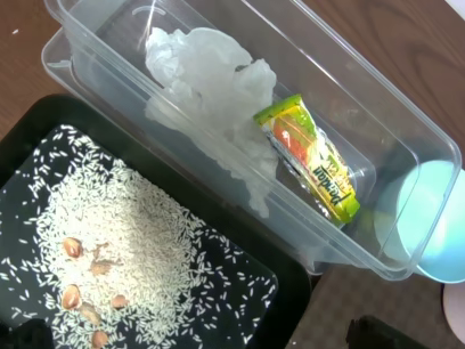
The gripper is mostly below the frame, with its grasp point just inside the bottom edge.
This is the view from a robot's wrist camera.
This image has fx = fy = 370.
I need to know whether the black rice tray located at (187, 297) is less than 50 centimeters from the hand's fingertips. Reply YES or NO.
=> YES
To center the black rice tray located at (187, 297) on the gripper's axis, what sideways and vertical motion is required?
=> left 0.9 centimeters and down 14.2 centimeters
